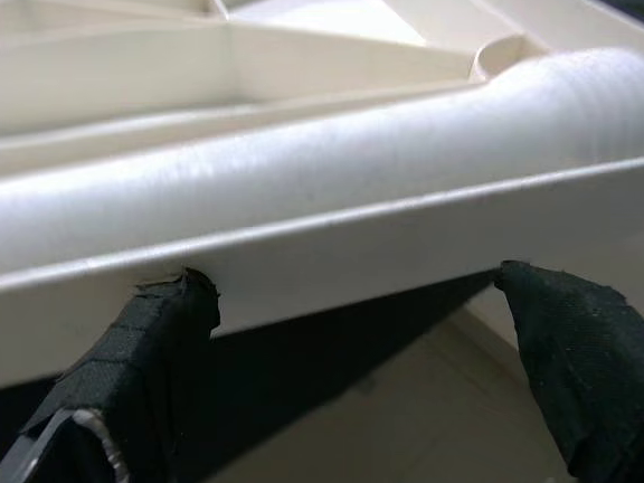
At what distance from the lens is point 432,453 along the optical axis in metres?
0.81

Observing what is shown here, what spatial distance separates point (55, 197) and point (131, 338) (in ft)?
0.16

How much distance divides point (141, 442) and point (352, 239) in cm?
5.5

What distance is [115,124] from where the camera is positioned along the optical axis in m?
0.16

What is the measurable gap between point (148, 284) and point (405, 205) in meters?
0.06

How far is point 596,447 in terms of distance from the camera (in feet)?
0.23

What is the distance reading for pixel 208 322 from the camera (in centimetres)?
9.3

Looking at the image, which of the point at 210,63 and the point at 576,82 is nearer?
the point at 576,82

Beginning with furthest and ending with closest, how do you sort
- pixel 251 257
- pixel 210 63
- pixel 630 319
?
pixel 210 63
pixel 251 257
pixel 630 319

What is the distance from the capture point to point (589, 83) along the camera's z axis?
4.68 inches

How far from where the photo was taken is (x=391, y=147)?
109mm

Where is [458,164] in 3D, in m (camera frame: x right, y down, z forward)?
(0.033, -0.018, 0.110)

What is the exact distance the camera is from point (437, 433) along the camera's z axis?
82.5 cm

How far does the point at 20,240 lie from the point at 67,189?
1.5 centimetres

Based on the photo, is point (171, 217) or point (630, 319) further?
point (171, 217)

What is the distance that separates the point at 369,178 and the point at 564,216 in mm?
51

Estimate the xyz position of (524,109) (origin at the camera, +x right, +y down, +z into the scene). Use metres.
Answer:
(0.051, -0.034, 0.115)

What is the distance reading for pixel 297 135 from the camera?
11.0 centimetres

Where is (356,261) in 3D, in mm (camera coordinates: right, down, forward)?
(8, 5, 105)

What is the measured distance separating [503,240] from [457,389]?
2.691ft

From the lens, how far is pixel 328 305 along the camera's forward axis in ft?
0.38

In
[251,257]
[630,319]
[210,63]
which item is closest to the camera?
[630,319]

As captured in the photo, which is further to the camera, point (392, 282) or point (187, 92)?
point (187, 92)
